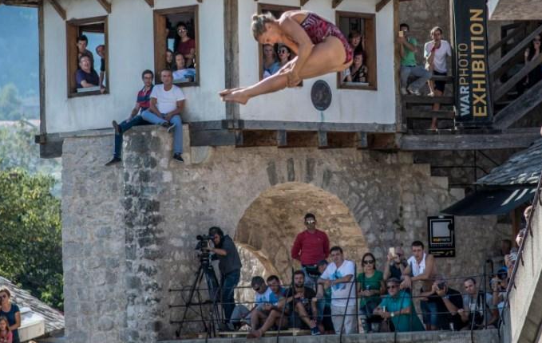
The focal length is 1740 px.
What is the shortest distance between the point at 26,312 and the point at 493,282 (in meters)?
9.36

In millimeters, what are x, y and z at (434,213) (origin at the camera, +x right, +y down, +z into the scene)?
(2555, 654, 27257)

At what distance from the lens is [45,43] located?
2590cm

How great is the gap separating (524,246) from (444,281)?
3907mm

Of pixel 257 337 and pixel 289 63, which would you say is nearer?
pixel 289 63

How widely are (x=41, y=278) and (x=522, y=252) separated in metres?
36.0

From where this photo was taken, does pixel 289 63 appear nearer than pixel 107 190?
Yes

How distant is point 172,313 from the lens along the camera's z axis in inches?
949

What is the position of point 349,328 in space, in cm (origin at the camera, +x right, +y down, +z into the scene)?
(100, 200, 2226)

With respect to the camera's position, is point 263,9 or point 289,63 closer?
point 289,63

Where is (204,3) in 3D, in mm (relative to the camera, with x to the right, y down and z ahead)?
(-924, -2346, 24245)

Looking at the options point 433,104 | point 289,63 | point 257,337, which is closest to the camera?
point 289,63

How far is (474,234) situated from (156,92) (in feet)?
20.2

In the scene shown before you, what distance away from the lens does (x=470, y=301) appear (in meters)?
21.5

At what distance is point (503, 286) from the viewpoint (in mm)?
21379

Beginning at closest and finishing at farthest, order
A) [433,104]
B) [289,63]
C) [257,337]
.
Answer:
[289,63] → [257,337] → [433,104]

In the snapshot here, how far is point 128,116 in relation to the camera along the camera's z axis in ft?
80.9

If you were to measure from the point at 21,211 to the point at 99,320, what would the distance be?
26.3 metres

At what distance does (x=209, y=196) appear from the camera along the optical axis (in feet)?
80.8

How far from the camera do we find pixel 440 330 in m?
21.0

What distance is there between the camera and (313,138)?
2513 centimetres

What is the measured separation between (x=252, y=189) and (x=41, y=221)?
2802 centimetres

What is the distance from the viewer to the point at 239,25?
2403 cm
